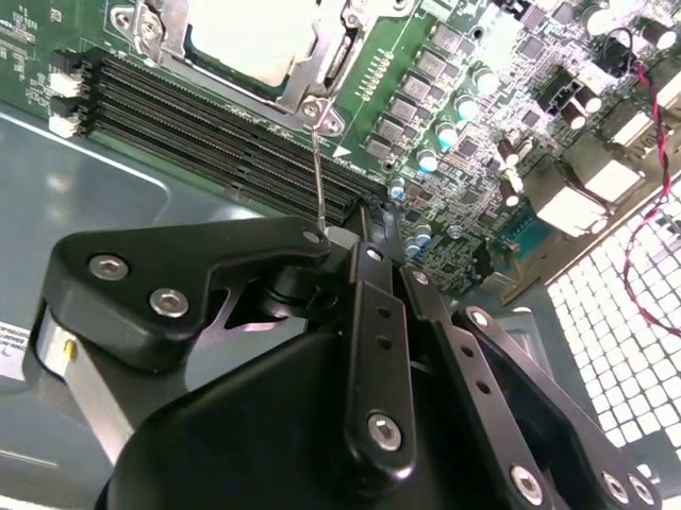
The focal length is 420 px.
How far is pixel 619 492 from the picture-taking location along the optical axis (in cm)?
7.9

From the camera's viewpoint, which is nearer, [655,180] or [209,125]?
[655,180]

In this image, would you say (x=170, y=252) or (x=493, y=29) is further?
(x=493, y=29)

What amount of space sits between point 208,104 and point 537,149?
0.150m

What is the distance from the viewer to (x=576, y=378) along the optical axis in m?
0.161

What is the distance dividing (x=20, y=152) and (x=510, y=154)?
8.74 inches

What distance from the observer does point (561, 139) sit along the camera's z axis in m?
0.187

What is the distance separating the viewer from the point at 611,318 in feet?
0.518

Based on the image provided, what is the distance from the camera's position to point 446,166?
0.656 feet

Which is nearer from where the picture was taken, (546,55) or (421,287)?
(421,287)

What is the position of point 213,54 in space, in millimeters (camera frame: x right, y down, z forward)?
(-50, -79, 167)

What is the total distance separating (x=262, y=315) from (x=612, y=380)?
126 millimetres

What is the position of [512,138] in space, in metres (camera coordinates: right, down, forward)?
(0.078, -0.051, 0.188)

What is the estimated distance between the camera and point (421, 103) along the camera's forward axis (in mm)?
180

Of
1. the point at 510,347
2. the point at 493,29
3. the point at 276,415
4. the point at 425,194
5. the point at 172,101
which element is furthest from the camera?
the point at 425,194

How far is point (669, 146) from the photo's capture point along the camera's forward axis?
16.1 centimetres

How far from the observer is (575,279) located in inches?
7.14

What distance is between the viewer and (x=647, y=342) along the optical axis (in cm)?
14.1

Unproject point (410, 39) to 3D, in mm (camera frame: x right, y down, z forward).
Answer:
(28, -84, 165)

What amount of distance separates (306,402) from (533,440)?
0.198ft

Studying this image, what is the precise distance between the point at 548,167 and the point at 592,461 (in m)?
0.140

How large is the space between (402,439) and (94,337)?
5.4 centimetres

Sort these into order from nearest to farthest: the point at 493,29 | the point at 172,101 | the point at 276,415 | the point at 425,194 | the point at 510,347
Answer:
1. the point at 276,415
2. the point at 510,347
3. the point at 493,29
4. the point at 172,101
5. the point at 425,194
